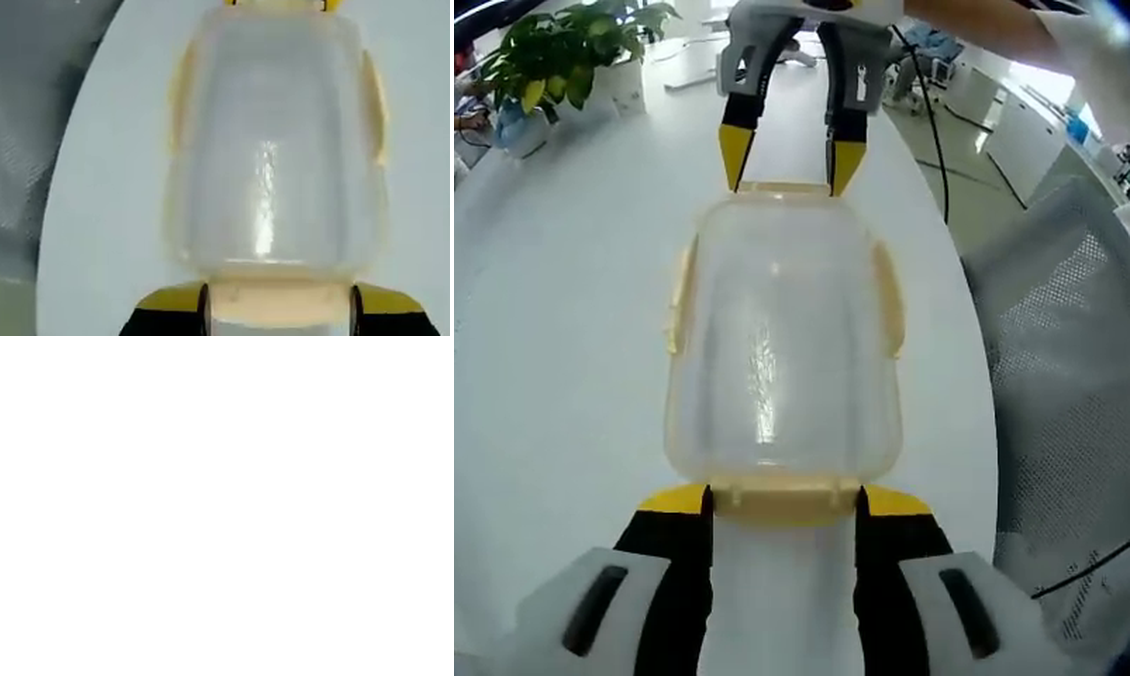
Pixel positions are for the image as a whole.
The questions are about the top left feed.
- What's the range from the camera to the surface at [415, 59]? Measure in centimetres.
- Around 24.9 cm
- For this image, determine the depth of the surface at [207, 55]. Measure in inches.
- Around 8.0 in
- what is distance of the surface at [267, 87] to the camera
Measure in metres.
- Around 0.196 m
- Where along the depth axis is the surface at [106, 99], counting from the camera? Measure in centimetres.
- Around 25.4 cm
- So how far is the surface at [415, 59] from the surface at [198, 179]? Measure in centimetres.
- Around 25.3 cm
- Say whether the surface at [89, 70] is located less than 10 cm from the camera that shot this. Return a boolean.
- False
